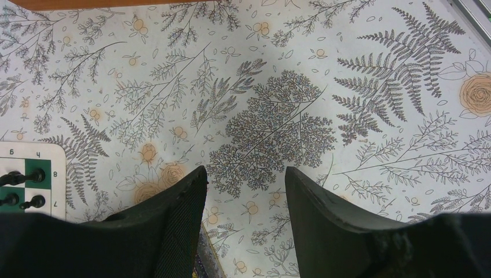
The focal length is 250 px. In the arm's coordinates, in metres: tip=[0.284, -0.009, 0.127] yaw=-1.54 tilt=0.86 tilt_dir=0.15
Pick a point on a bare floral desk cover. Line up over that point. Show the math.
Bare floral desk cover: pixel (244, 87)
Spot straight below the gripper: (264, 155)
Gap right in the picture ≈ -0.021 m
Gap up in the picture ≈ 0.075 m
Picture right, in the arm's axes = (cos(yaw), sin(yaw)) = (cos(-1.54), sin(-1.54)) = (0.031, -1.000)
Picture up, in the arm's axes = (-sin(yaw), cos(yaw)) = (1.000, 0.031)
Move = gap right × picture right + gap up × picture up = -0.021 × (0.031, -1.000) + 0.075 × (1.000, 0.031) = (0.074, 0.023) m
Target = tip + move = (0.284, -0.009) + (0.074, 0.023) = (0.358, 0.014) m
Length of the move = √(0.074² + 0.023²) = 0.077 m
Lined up to begin with (within 0.02 m)? 0.077 ≥ 0.02, so no
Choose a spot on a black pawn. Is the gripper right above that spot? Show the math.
Black pawn: pixel (36, 202)
Spot straight below the gripper: (264, 155)
Gap right in the picture ≈ -0.283 m
Gap up in the picture ≈ -0.060 m
Picture right, in the arm's axes = (cos(yaw), sin(yaw)) = (cos(-1.54), sin(-1.54)) = (0.031, -1.000)
Picture up, in the arm's axes = (-sin(yaw), cos(yaw)) = (1.000, 0.031)
Move = gap right × picture right + gap up × picture up = -0.283 × (0.031, -1.000) + (-0.060) × (1.000, 0.031) = (-0.069, 0.281) m
Target = tip + move = (0.284, -0.009) + (-0.069, 0.281) = (0.215, 0.272) m
Length of the move = √((-0.069)² + 0.281²) = 0.289 m
Lined up (within 0.02 m)? 0.289 ≥ 0.02, so no
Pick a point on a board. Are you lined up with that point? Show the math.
Board: pixel (24, 156)
Spot straight below the gripper: (264, 155)
Gap right in the picture ≈ -0.301 m
Gap up in the picture ≈ -0.003 m
Picture right, in the arm's axes = (cos(yaw), sin(yaw)) = (cos(-1.54), sin(-1.54)) = (0.031, -1.000)
Picture up, in the arm's axes = (-sin(yaw), cos(yaw)) = (1.000, 0.031)
Move = gap right × picture right + gap up × picture up = -0.301 × (0.031, -1.000) + (-0.003) × (1.000, 0.031) = (-0.012, 0.301) m
Target = tip + move = (0.284, -0.009) + (-0.012, 0.301) = (0.272, 0.292) m
Length of the move = √((-0.012)² + 0.301²) = 0.301 m
Lined up (within 0.02 m)? 0.301 ≥ 0.02, so no
